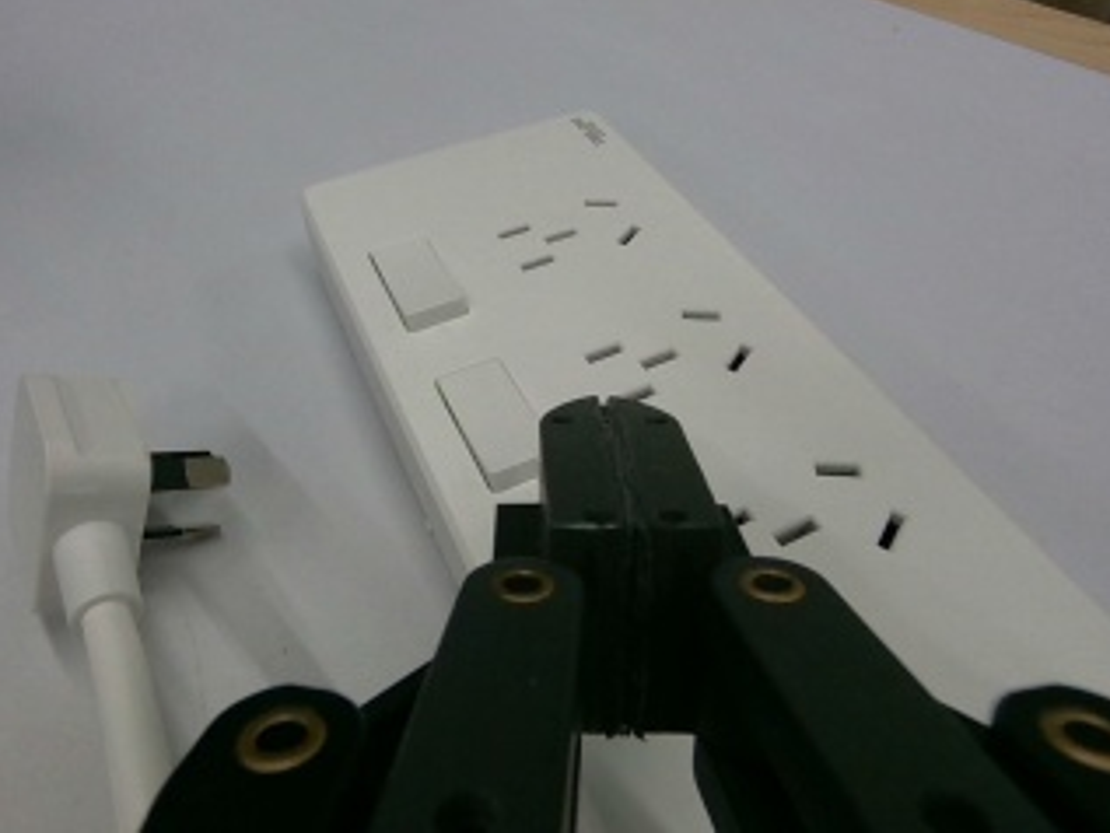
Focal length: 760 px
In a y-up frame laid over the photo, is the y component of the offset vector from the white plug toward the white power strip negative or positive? positive
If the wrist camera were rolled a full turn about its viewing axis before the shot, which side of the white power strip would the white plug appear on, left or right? left
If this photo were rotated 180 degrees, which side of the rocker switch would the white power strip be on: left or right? left
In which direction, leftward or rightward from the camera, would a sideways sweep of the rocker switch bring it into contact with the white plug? leftward
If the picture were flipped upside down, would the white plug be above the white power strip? yes
